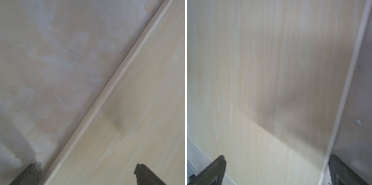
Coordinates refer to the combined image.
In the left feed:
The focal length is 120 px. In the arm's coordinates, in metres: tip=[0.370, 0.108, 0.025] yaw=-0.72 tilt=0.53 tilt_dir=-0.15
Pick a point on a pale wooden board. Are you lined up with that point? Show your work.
Pale wooden board: pixel (158, 97)
Spot straight below the gripper: (77, 158)
Gap right in the image ≈ 0.100 m
Gap up in the image ≈ 0.042 m
Image right, in the arm's axes = (cos(yaw), sin(yaw)) = (cos(-0.72), sin(-0.72)) = (0.752, -0.659)
Image up, in the arm's axes = (-sin(yaw), cos(yaw)) = (0.659, 0.752)
Move = gap right · image right + gap up · image up = 0.100 · (0.752, -0.659) + 0.042 · (0.659, 0.752) = (0.103, -0.034) m
Target = tip + move = (0.370, 0.108) + (0.103, -0.034) = (0.473, 0.074) m
Length of the move = √(0.103² + (-0.034)²) = 0.108 m
Lined up (within 0.02 m)? 0.108 ≥ 0.02, so no
